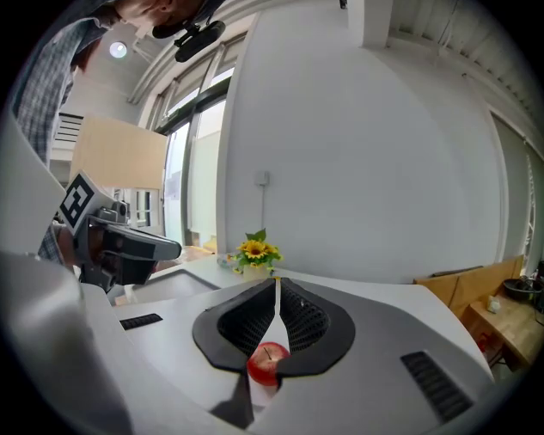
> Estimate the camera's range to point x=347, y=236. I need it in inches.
The depth is 22.8 in.
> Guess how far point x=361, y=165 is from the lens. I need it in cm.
Point x=361, y=165 sits about 52.5 cm away.
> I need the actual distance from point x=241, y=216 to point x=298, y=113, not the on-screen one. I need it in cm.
approx 70.9 cm
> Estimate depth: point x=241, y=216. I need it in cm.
Roughly 82.1 cm from the viewpoint.
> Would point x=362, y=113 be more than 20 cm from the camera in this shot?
Yes.
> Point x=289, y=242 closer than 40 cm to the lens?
No.
